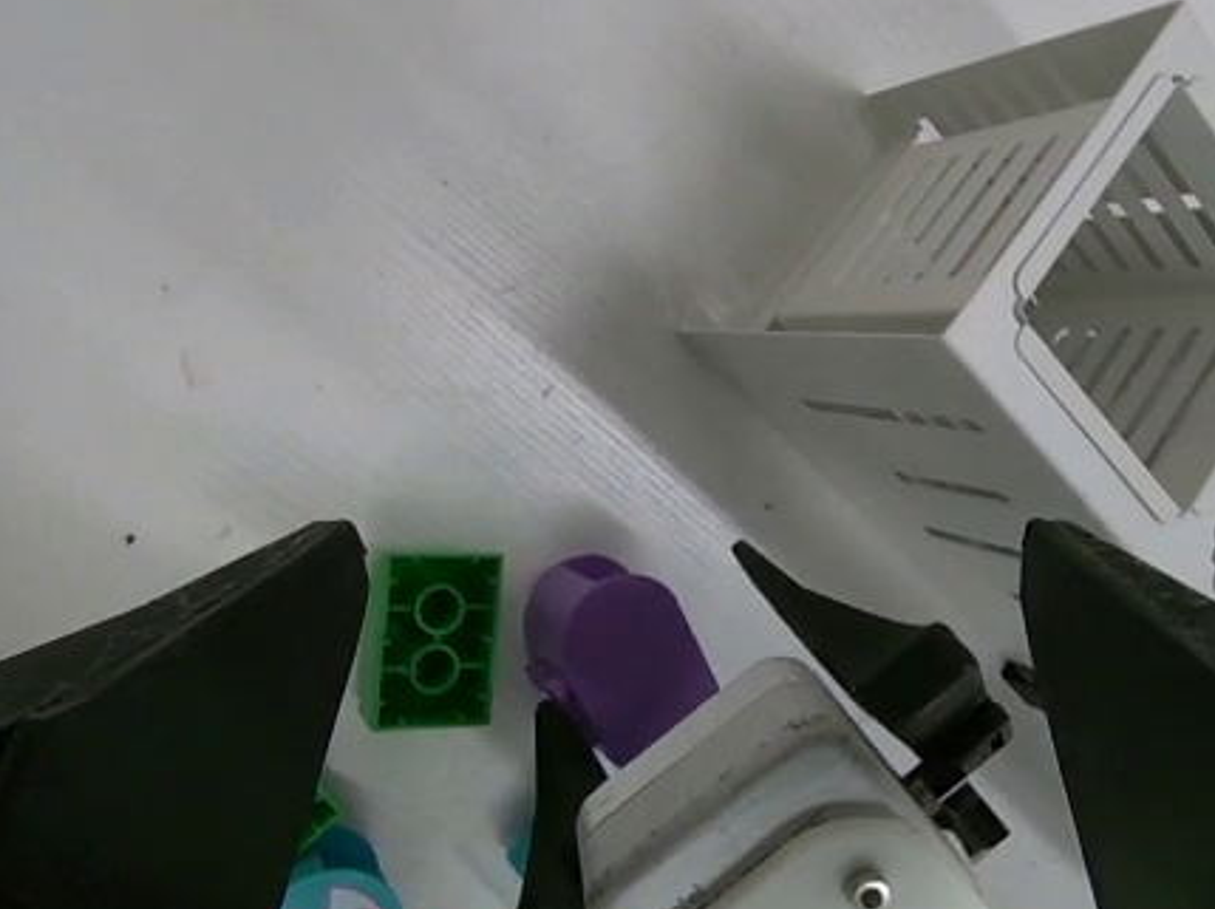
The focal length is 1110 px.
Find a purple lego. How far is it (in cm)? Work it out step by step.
Location: (615, 649)
Edge pixels: (558, 704), (670, 592)
Size in the image = sqrt((670 - 558)^2 + (704 - 592)^2) = 158 px
Physical size ≈ 4.3 cm
Depth = focal length * physical size / size in the image = 1110 * 4.3 / 158 = 30.2 cm
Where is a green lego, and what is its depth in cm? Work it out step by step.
Location: (431, 607)
Edge pixels: (425, 726), (436, 557)
Size in the image = sqrt((436 - 425)^2 + (726 - 557)^2) = 169 px
Physical size ≈ 4.6 cm
Depth = focal length * physical size / size in the image = 1110 * 4.6 / 169 = 30.2 cm
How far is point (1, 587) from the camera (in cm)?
26.2
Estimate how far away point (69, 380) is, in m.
0.266
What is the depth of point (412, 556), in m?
0.286
